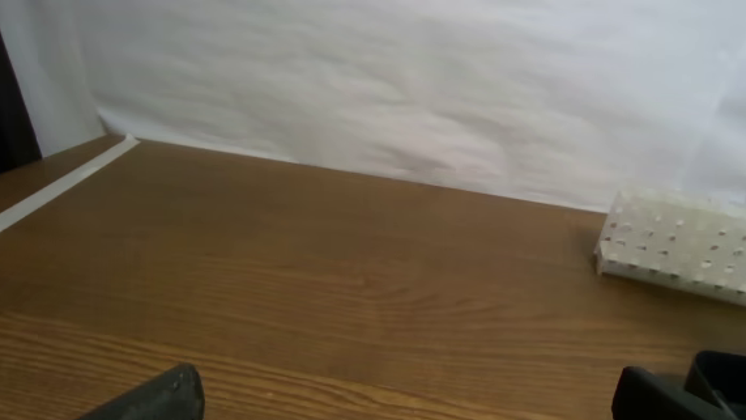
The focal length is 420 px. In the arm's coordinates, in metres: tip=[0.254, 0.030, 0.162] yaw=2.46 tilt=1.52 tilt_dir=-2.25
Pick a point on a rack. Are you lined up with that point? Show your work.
Rack: pixel (703, 242)
Where the gripper would land if it went straight down: below the picture
Error right in the picture ≈ 0.306 m
Error up in the picture ≈ 0.312 m
Picture right, in the arm's axes = (cos(yaw), sin(yaw)) = (cos(2.46), sin(2.46)) = (-0.777, 0.630)
Picture up, in the arm's axes = (-sin(yaw), cos(yaw)) = (-0.630, -0.777)
Move = error right · picture right + error up · picture up = 0.306 · (-0.777, 0.630) + 0.312 · (-0.630, -0.777) = (-0.434, -0.050) m
Goal = tip + move = (0.254, 0.030) + (-0.434, -0.050) = (-0.180, -0.020) m
Distance to move = √((-0.434)² + (-0.050)²) = 0.437 m
Lined up (within 0.02 m)? 0.437 ≥ 0.02, so no
